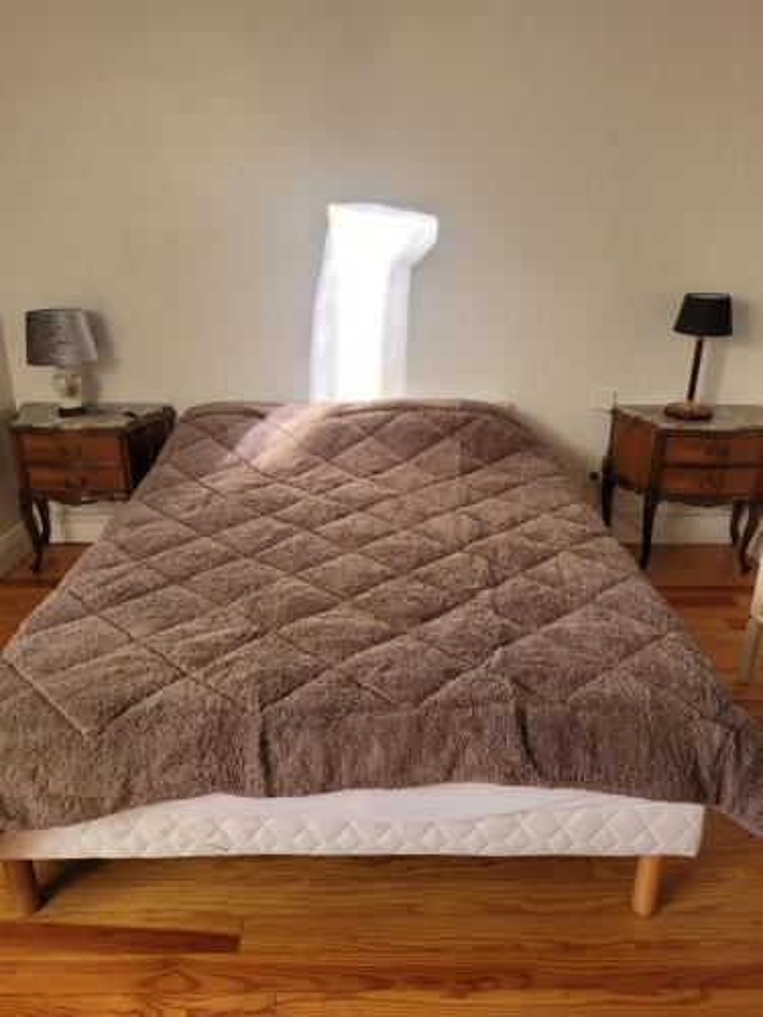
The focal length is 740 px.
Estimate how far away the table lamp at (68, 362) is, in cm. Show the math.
Edge pixels: (63, 307), (63, 415)
Actual span ≈ 38.5 cm
Span in pixels = 415 - 307 = 108 px
Depth = focal length · actual span / span in pixels = 740 · 38.5 / 108 = 263.8 cm
